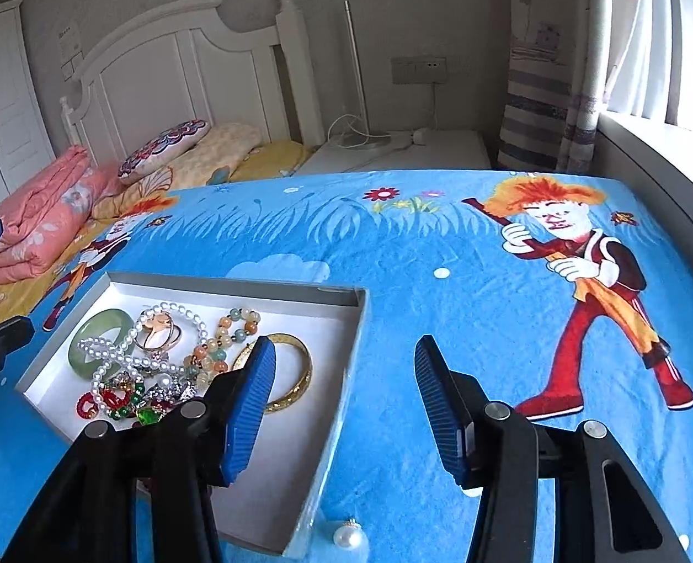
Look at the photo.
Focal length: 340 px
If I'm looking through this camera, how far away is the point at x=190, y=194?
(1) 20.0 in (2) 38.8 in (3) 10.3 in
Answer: 1
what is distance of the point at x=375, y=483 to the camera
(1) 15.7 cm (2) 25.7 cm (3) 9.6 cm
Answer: 1
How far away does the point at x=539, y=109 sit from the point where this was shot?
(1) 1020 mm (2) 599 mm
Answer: 2
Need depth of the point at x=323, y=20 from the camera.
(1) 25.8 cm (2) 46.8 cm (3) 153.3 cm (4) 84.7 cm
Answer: 4
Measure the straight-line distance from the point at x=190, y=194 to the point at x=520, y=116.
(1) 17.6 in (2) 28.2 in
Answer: 2
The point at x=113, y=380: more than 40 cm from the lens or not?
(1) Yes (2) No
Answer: 2
